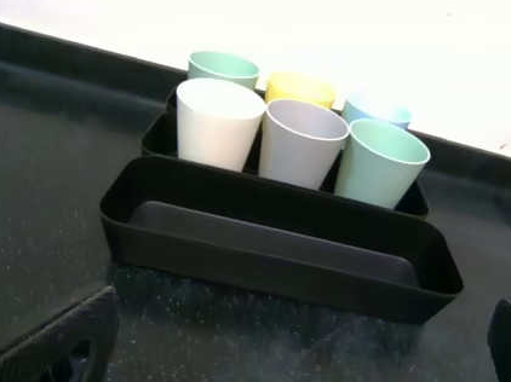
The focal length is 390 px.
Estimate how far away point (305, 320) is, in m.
0.28
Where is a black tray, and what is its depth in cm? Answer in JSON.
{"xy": [239, 197], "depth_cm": 33.9}
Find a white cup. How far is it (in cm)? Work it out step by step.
Pixel: (220, 138)
Endpoints: (177, 113), (255, 131)
Size in pixels = √((255 − 177)² + (131 − 113)²) = 80 px
Real size ≈ 6.9 cm
Distance from the camera = focal length × real size / size in pixels = 390 × 6.9 / 80 = 33.6 cm
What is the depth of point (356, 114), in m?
0.43
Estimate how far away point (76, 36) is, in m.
0.49
